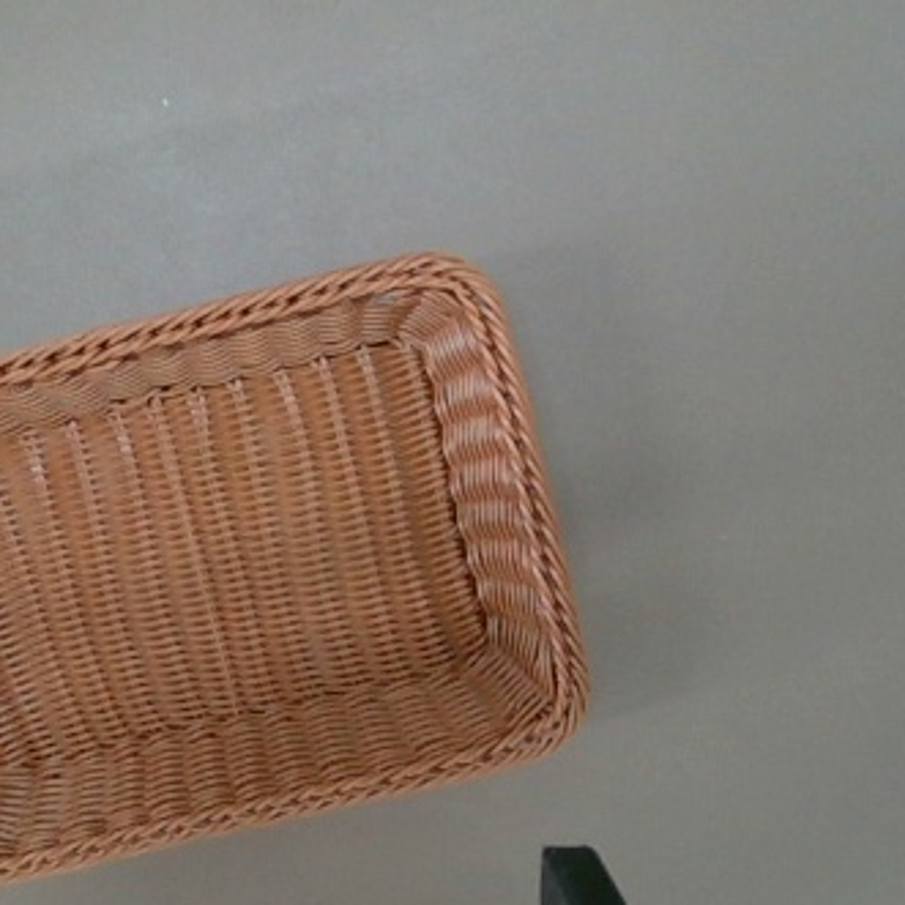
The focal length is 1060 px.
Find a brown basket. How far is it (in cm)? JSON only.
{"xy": [214, 567], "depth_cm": 54.6}
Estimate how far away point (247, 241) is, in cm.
52.9
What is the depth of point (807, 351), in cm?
53.9
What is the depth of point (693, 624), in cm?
55.8
